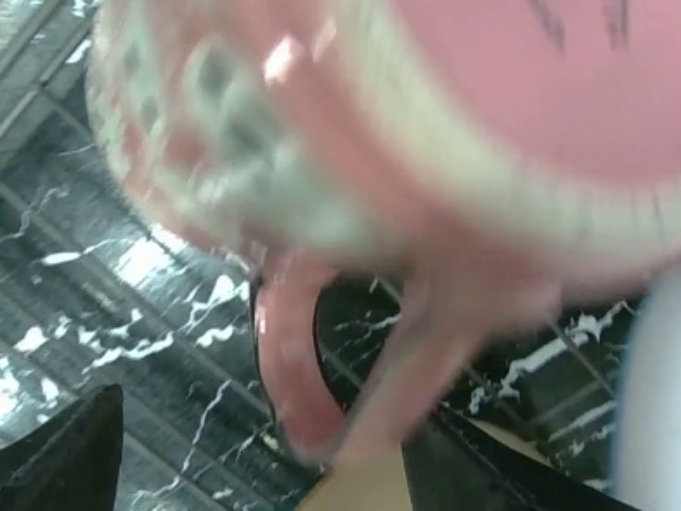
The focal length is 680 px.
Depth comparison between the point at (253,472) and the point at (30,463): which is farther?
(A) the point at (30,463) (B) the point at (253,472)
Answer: (B)
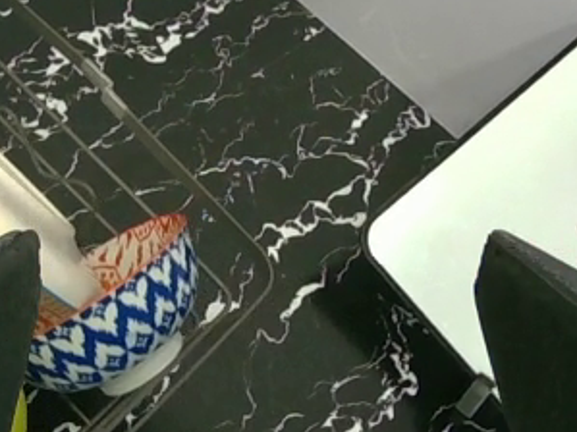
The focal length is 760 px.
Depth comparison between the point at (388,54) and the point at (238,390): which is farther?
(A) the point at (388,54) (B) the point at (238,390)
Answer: (A)
